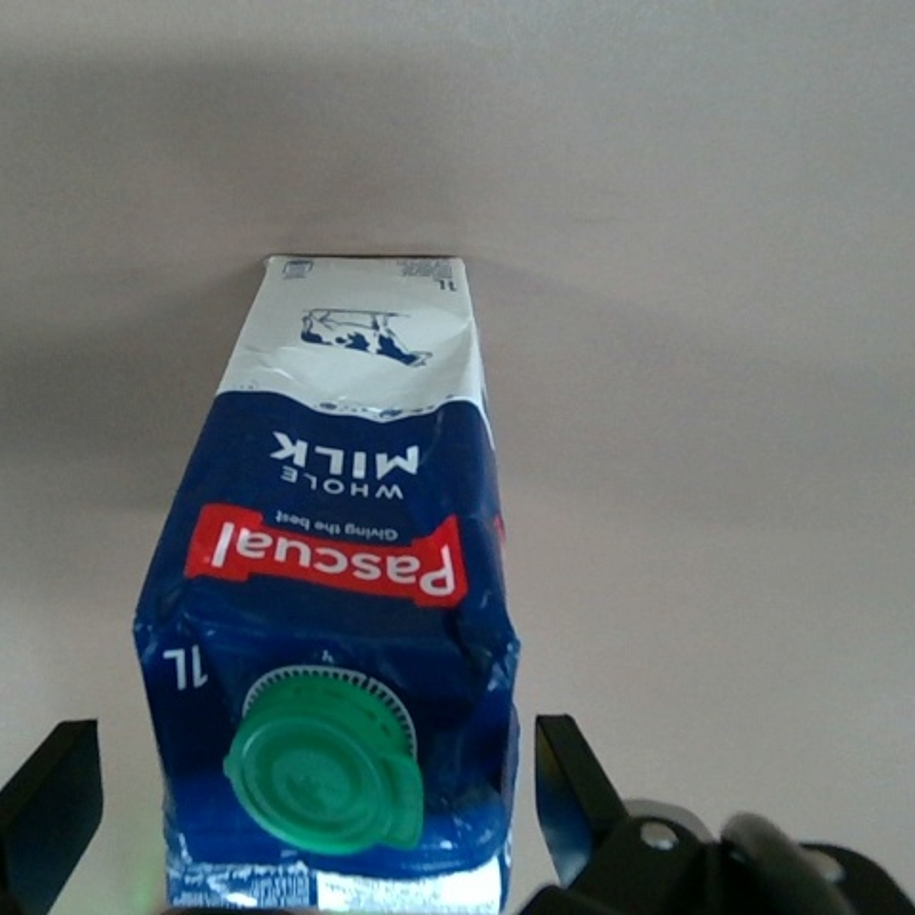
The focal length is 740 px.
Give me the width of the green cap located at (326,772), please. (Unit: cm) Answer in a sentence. The real-world width of the green cap located at (326,772) is close to 3.2 centimeters.
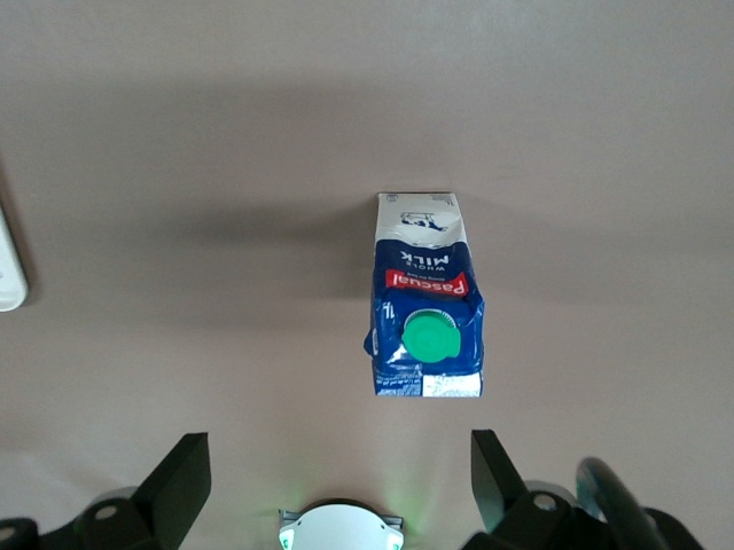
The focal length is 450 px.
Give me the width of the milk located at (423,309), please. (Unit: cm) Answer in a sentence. The real-world width of the milk located at (423,309) is close to 6.8 centimeters.
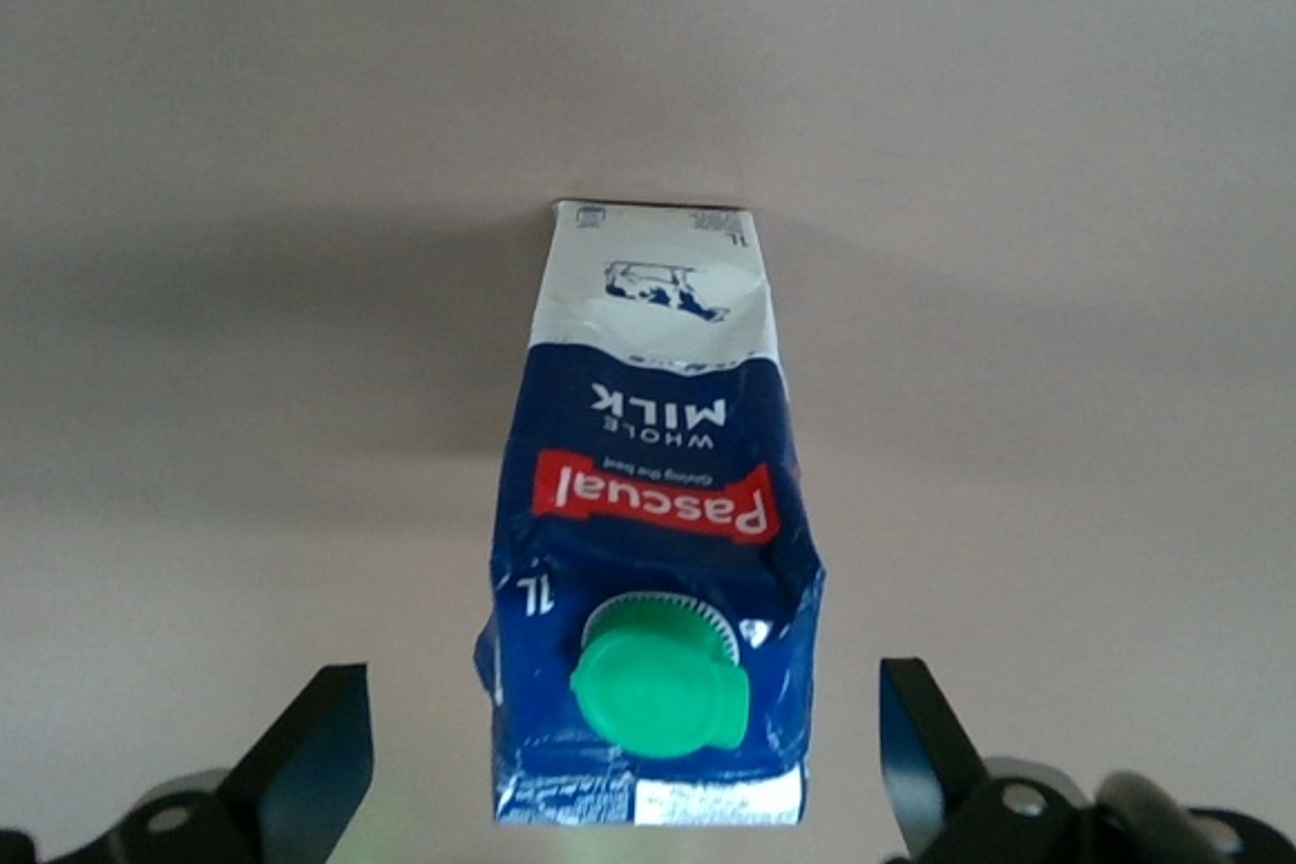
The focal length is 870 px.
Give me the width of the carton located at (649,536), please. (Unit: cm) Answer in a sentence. The real-world width of the carton located at (649,536) is close to 6.4 centimeters.
